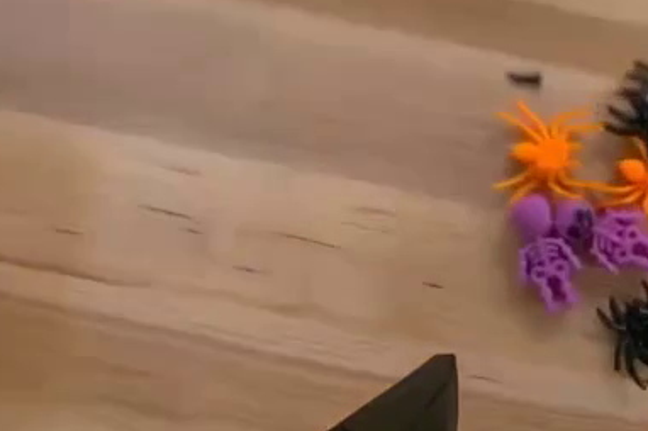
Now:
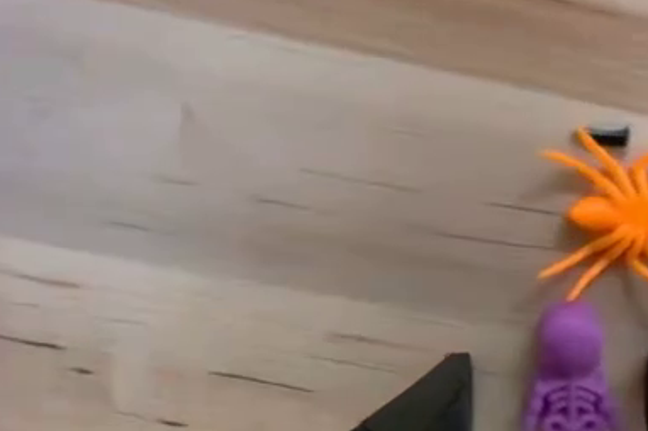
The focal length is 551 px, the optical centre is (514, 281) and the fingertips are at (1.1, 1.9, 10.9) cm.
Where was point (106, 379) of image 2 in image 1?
[207, 237]
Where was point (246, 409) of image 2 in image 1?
[300, 261]
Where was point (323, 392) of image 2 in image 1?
[351, 249]
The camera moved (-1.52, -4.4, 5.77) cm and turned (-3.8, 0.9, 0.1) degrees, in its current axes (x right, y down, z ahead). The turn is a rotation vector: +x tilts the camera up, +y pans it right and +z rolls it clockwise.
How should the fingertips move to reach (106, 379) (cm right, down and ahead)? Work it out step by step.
Same point in image 1: (207, 237)
Lens distortion: small
With the camera's turn undone = (207, 237) rotated by (3.8, -0.9, -0.1) degrees = (193, 200)
Shift in y = 200 − 379 = -179 px
Pixels from centre = 200 − 281 = -81 px
Depth = (focal length × move down − pixels from centre × move ahead) / shift = (551 × (-4.4) − (-81) × 5.77) / (-179) = (-2424.4 − (-467.37)) / (-179) = -1957.03 / (-179) = 10.9 cm
Right of the camera = (x − centre x) × depth / focal length = (106 − 514) × 10.9 / 551 = -8.1 cm
Down from the camera = (y − centre y) × depth / focal length = (379 − 281) × 10.9 / 551 = 1.9 cm
From the fingertips = (right, down, depth) − fingertips = (-8.1, 1.9, 10.9) − (1.1, 1.9, 10.9) = (-9.2, 0.0, 0.0) cm
If I closed now, would that point be between the fingertips? no
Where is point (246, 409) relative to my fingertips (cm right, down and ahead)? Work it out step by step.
Same point in image 1: (300, 261)
Lens distortion: small
With the camera's turn undone = (300, 261) rotated by (3.8, -0.9, -0.1) degrees = (289, 224)
Shift in y = 224 − 409 = -185 px
Pixels from centre = 224 − 281 = -57 px
Depth = (focal length × move down − pixels from centre × move ahead) / shift = (551 × (-4.4) − (-57) × 5.77) / (-185) = (-2424.4 − (-328.89)) / (-185) = -2095.51 / (-185) = 11.3 cm
Right of the camera = (x − centre x) × depth / focal length = (246 − 514) × 11.3 / 551 = -5.5 cm
Down from the camera = (y − centre y) × depth / focal length = (409 − 281) × 11.3 / 551 = 2.6 cm
From the fingertips = (right, down, depth) − fingertips = (-5.5, 2.6, 11.3) − (1.1, 1.9, 10.9) = (-6.6, 0.7, 0.4) cm
If I closed now, would that point be between the fingertips? no
